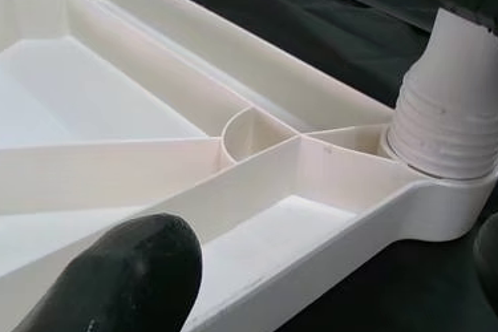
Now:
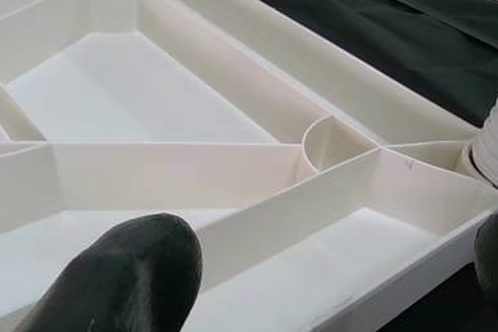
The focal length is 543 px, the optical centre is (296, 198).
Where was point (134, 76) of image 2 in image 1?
[65, 81]
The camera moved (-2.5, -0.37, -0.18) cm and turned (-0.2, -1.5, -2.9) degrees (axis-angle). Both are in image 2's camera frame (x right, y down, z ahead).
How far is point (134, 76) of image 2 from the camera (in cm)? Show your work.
In image 1: (65, 81)
Lens distortion: small
Corrected for the turn = (65, 81) rotated by (0.2, 1.5, 2.9) degrees = (88, 69)
Disparity in x = 88 - 134 = -46 px
Pixels from centre = 88 - 296 = -208 px
Depth = (focal length · move right - pixels from centre · move ahead) / disparity = (543 · (-2.5) - (-208) · (-0.18)) / (-46) = (-1357.5 - 37.44) / (-46) = -1394.94 / (-46) = 30.3 cm
